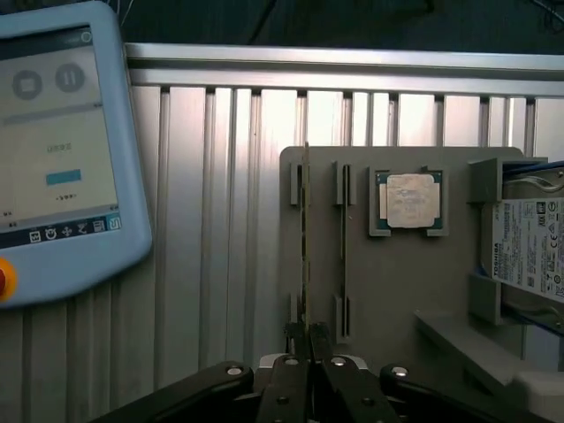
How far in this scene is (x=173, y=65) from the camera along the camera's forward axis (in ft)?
1.00

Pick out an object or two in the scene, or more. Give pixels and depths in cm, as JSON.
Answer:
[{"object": "grey slotted plastic holder", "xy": [397, 282], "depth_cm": 29.4}]

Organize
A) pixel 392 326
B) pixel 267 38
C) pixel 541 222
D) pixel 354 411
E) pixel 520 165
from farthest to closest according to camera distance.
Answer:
pixel 267 38 > pixel 392 326 > pixel 520 165 > pixel 541 222 > pixel 354 411

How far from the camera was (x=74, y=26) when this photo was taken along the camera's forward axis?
27.4 centimetres

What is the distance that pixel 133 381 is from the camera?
30.3 cm

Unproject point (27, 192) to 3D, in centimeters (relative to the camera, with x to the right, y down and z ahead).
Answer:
(-20.2, -1.5, 27.3)

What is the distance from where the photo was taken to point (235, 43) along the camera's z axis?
111.7cm

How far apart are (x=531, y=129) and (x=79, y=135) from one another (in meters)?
0.38

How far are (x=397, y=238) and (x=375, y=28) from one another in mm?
1035

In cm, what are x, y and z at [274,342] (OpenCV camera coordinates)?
(-0.7, 11.4, 30.1)

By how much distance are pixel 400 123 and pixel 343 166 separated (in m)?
0.07

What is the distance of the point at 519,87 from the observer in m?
0.30

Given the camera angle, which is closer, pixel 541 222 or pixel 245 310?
pixel 541 222

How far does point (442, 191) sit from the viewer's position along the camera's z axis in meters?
0.28

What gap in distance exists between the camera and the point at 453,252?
294 mm

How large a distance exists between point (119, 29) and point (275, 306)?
0.26m

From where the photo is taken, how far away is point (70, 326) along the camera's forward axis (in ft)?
1.00

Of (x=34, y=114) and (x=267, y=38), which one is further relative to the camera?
(x=267, y=38)
